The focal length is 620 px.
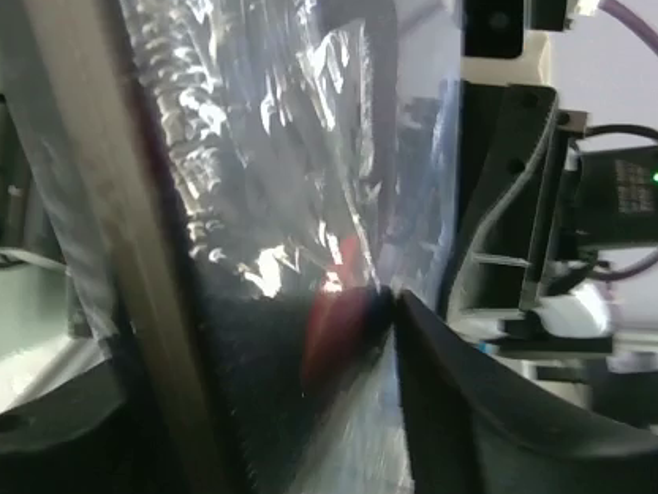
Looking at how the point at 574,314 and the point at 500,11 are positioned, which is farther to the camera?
the point at 574,314

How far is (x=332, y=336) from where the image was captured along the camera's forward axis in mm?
113

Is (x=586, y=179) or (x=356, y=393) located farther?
(x=586, y=179)

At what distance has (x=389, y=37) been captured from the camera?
133 mm

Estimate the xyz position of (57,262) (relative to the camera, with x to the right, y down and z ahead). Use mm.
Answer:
(-165, 9, 371)

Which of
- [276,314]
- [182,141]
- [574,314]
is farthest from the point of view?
[574,314]

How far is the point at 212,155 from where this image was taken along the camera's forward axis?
70 millimetres

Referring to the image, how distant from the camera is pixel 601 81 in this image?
76.9 cm

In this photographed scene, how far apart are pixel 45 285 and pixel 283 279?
35.5 cm

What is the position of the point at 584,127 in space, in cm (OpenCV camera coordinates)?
(11.3, -5.3, 27.6)

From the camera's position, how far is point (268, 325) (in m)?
0.086

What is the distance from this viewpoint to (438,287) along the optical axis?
21.0cm

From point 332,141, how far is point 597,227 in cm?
26.5

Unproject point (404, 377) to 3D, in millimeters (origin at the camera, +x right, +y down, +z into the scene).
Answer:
(15, 26, 125)

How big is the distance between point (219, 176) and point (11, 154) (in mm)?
337

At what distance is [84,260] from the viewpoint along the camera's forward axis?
2.56 inches

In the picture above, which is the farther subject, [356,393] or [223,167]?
[356,393]

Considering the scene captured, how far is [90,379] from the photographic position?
0.090m

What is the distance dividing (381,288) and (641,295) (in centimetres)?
86.1

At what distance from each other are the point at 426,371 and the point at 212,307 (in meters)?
0.043

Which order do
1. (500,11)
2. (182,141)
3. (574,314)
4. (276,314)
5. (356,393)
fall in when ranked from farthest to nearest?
(574,314), (500,11), (356,393), (276,314), (182,141)

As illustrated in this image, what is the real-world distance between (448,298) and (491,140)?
0.318ft

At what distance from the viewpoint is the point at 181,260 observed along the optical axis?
0.216 feet
